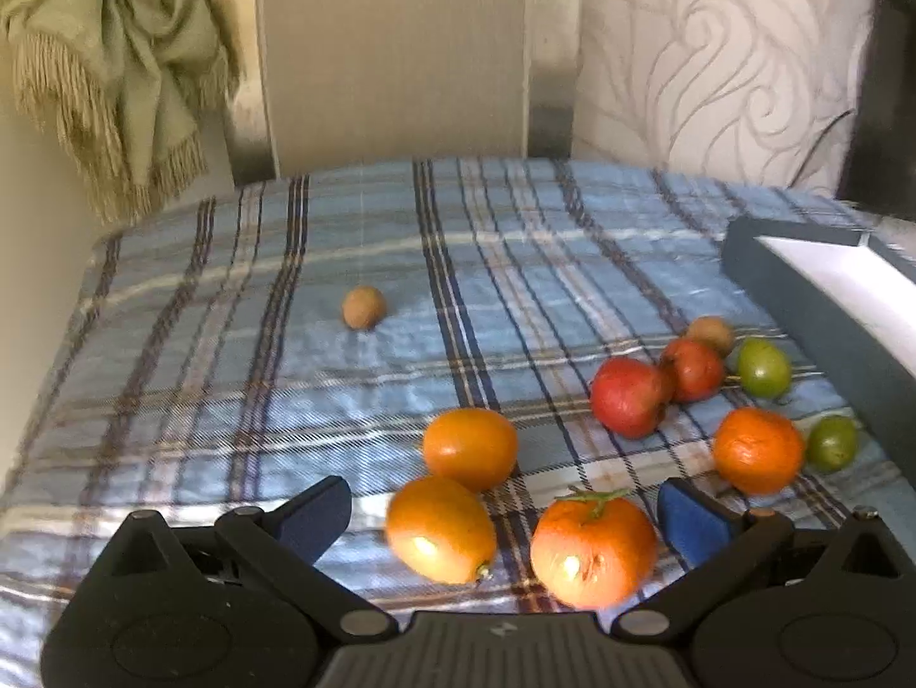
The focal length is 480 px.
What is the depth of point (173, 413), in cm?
19.6
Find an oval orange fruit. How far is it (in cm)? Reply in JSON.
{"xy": [438, 527], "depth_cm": 13.5}
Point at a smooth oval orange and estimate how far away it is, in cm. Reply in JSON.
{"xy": [469, 447], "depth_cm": 16.4}
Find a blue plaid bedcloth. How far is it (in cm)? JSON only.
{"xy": [209, 378], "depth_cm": 21.6}
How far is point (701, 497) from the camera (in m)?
0.113
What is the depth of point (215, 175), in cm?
42.2
